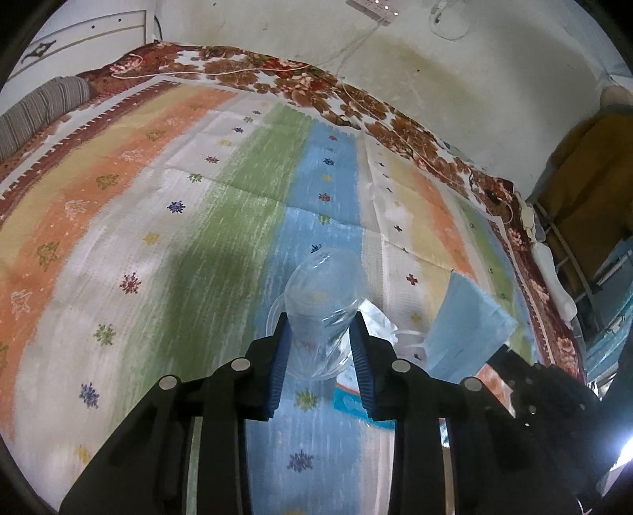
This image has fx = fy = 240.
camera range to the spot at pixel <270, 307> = 23.4 centimetres
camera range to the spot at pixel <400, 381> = 7.0 centimetres
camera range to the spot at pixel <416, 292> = 32.9 centimetres
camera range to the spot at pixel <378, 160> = 55.9 centimetres
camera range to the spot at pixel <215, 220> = 26.5 centimetres
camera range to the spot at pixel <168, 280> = 20.1 centimetres
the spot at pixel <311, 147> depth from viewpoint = 45.9 centimetres
